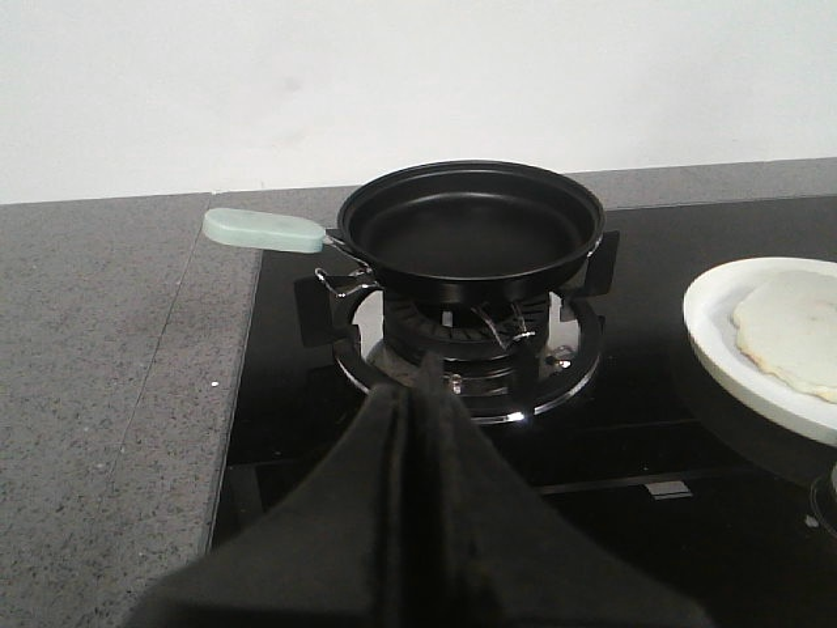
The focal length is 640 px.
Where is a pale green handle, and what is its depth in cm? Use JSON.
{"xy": [263, 230], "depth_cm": 33.7}
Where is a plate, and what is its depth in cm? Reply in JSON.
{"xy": [712, 314], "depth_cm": 43.6}
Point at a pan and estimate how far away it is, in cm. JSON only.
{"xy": [471, 236], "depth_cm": 43.5}
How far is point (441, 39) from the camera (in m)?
0.593
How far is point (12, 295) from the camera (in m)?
0.495
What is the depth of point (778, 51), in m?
0.642
